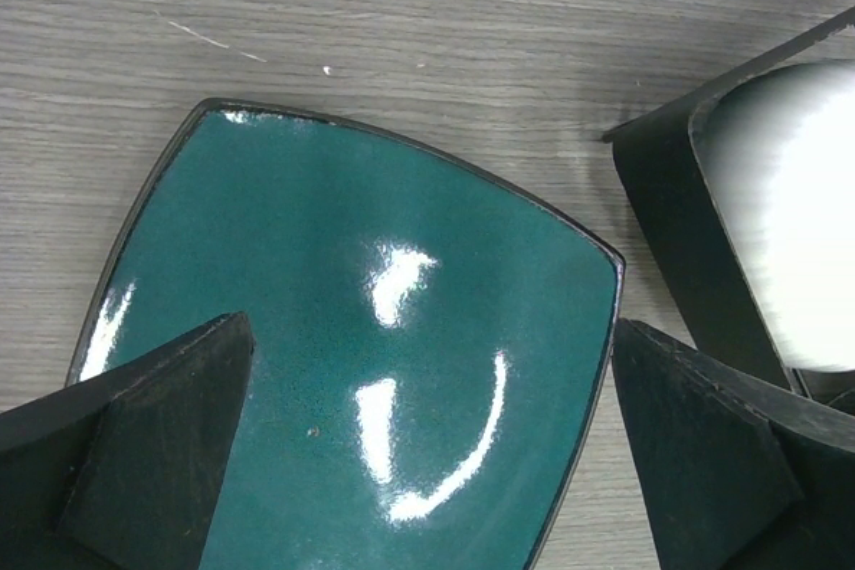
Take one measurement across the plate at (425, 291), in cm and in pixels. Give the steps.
Actual span ≈ 18.6 cm
Opposite edges: (95, 296), (575, 461)
Span in pixels = √((575 − 95)² + (461 − 296)²) = 508 px
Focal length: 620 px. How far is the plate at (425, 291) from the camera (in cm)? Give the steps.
Distance = focal length × actual span ÷ span in pixels = 620 × 18.6 ÷ 508 = 22.7 cm
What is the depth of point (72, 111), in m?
0.225
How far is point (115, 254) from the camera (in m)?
0.210
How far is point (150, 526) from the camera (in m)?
0.098
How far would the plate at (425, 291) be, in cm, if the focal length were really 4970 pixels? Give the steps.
Distance = focal length × actual span ÷ span in pixels = 4970 × 18.6 ÷ 508 = 182.0 cm
